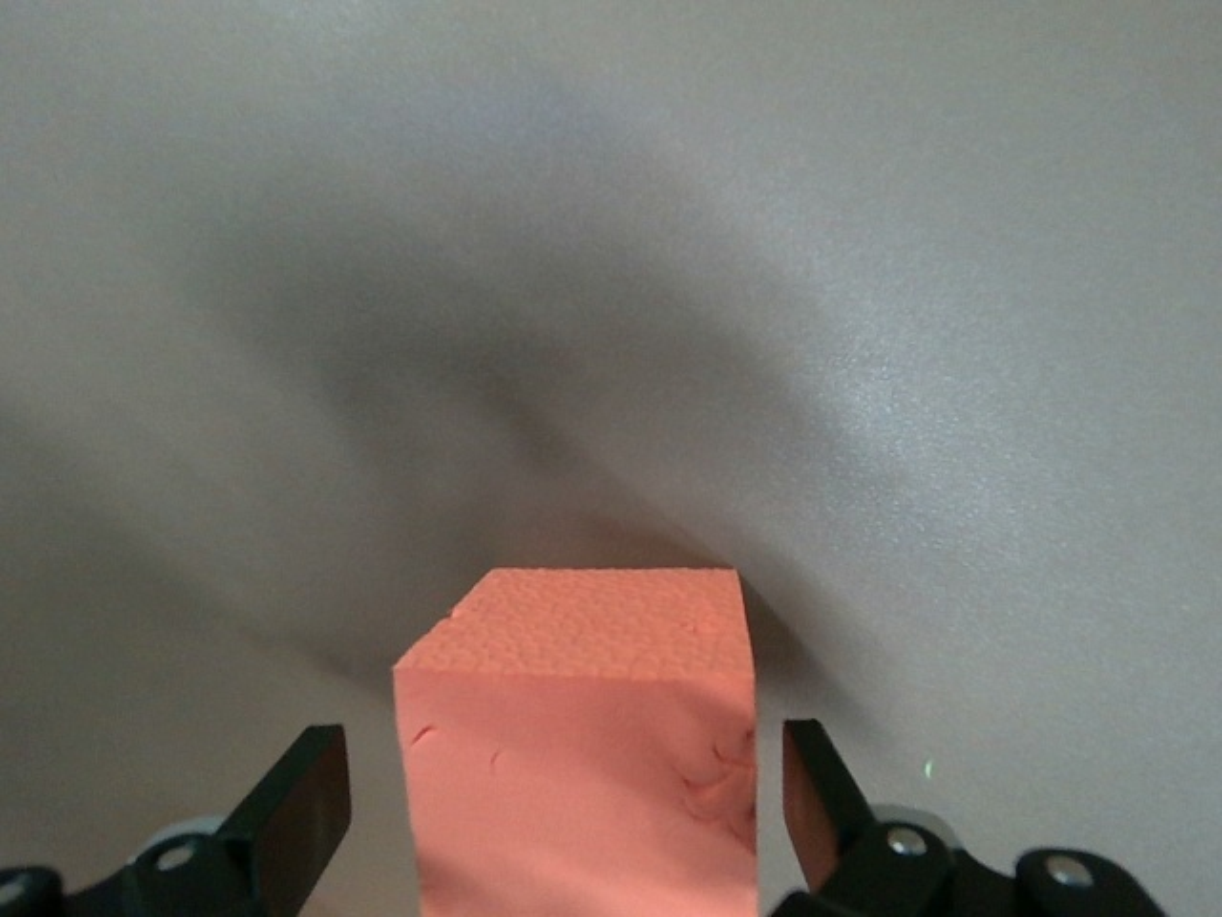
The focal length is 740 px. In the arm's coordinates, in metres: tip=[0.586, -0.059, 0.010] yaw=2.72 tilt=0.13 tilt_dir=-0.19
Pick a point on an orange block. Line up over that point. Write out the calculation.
Orange block: pixel (575, 755)
Going straight down, the gripper lands at: (567, 730)
Error right in the image ≈ 0.011 m
Error up in the image ≈ 0.022 m, after correcting for the viewing angle (in raw pixels, the point is below the landing spot)
Image right, in the arm's axes = (cos(yaw), sin(yaw)) = (cos(2.72), sin(2.72)) = (-0.912, 0.409)
Image up, in the arm's axes = (-sin(yaw), cos(yaw)) = (-0.409, -0.912)
Move = error right × image right + error up × image up = 0.011 × (-0.912, 0.409) + 0.022 × (-0.409, -0.912) = (-0.019, -0.016) m
Target = tip + move = (0.586, -0.059) + (-0.019, -0.016) = (0.567, -0.075) m
Distance to move = √((-0.019)² + (-0.016)²) = 0.025 m
Lined up already (within 0.02 m)? 0.025 ≥ 0.02, so no
